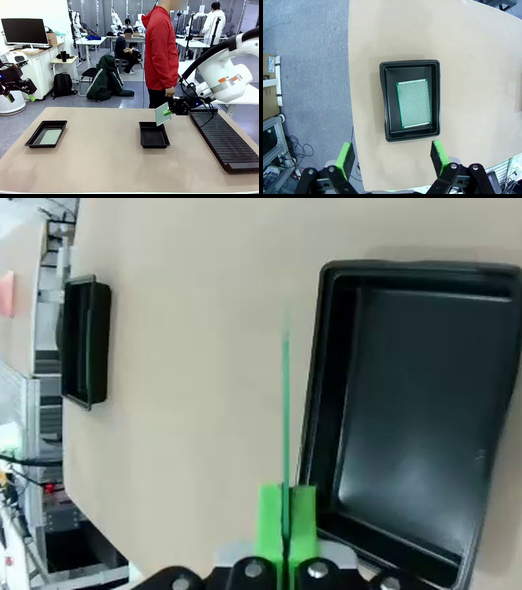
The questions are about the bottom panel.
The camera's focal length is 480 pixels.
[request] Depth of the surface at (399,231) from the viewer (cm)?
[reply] approximately 29.3 centimetres
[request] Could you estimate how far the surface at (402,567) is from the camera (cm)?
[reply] approximately 26.9 centimetres
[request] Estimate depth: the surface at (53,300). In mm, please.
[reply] approximately 1566 millimetres
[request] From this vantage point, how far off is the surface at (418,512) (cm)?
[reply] approximately 28.9 centimetres
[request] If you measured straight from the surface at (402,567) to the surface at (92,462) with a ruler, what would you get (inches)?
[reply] approximately 22.2 inches
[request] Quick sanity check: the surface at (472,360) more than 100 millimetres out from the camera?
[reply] yes
